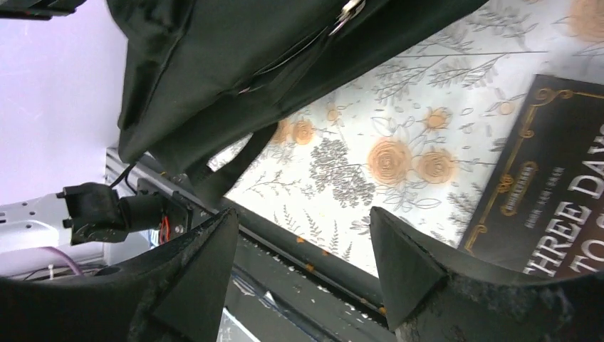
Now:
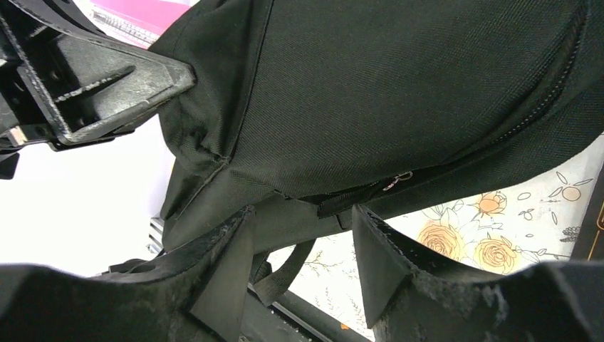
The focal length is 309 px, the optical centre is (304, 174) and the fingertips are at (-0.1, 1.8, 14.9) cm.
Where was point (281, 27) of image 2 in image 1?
out of view
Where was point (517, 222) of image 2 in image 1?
[458, 136]
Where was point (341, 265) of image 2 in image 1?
[299, 183]
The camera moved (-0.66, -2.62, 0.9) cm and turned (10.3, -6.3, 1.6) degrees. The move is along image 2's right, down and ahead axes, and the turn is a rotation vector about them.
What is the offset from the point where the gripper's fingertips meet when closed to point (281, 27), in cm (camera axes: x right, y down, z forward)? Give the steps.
Same point in image 1: out of view, so can't triangulate
Depth ≈ 20.1 cm
Right of the camera = (x - centre x) · depth / focal length = (281 - 304) · 20.1 / 309 = -1.5 cm
Down from the camera = (y - centre y) · depth / focal length = (27 - 174) · 20.1 / 309 = -9.6 cm
Offset = (right, down, depth) - fingertips = (-1.5, -9.6, 20.1) - (-0.1, 1.8, 14.9) = (-1.4, -11.4, 5.2) cm
Between the fingers? no
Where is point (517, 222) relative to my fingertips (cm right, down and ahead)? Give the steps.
Same point in image 1: (458, 136)
Lens distortion: small
With the camera's turn undone = (458, 136) rotated by (-10.3, 6.3, -1.6) degrees = (501, 186)
Shift in y = 186 - 222 = -36 px
Pixels from centre = 186 - 174 = 12 px
Depth = (focal length · move down - pixels from centre · move ahead) / shift = (309 · (-2.62) - 12 · 0.9) / (-36) = (-809.58 - 10.8) / (-36) = -820.38 / (-36) = 22.8 cm
Right of the camera ≈ 15.9 cm
Down from the camera ≈ 3.6 cm
Offset = (right, down, depth) - fingertips = (15.9, 3.6, 22.8) - (-0.1, 1.8, 14.9) = (16.0, 1.8, 7.9) cm
Between the fingers? no
